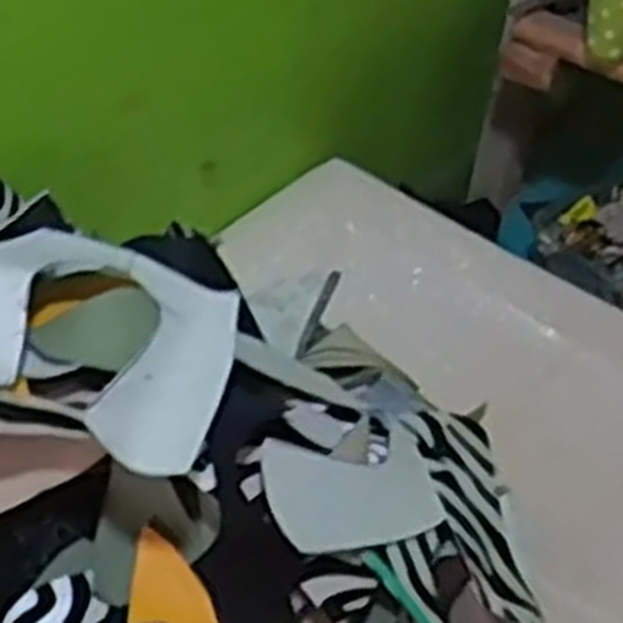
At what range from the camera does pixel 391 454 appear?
1.973ft

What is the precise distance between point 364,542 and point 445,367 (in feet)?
1.103

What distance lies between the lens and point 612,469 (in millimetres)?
792

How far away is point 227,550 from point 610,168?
903mm

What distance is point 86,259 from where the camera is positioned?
0.561 metres

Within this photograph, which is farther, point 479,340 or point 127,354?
point 479,340

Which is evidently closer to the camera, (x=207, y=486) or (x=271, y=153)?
(x=207, y=486)

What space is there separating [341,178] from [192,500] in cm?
46.6

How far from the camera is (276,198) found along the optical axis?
36.33 inches

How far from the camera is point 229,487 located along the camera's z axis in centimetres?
51.1

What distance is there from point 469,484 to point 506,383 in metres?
0.239

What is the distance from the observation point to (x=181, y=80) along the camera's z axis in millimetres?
783

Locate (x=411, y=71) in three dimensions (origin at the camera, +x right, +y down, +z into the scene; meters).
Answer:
(0.091, -0.221, 1.054)

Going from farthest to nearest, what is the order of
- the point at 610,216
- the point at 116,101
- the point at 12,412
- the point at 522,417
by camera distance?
1. the point at 610,216
2. the point at 522,417
3. the point at 116,101
4. the point at 12,412

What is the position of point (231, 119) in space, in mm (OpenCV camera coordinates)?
(-60, -146, 862)

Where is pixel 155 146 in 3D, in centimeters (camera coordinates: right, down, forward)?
(-10.9, -11.5, 79.2)

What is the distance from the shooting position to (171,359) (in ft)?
1.729

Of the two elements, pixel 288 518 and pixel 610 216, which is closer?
pixel 288 518

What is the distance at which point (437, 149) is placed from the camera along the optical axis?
1.173 m

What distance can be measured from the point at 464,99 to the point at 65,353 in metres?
0.731

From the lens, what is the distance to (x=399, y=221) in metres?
0.915

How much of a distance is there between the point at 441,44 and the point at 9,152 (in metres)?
0.530

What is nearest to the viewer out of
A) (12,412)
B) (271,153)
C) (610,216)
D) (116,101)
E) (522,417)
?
(12,412)
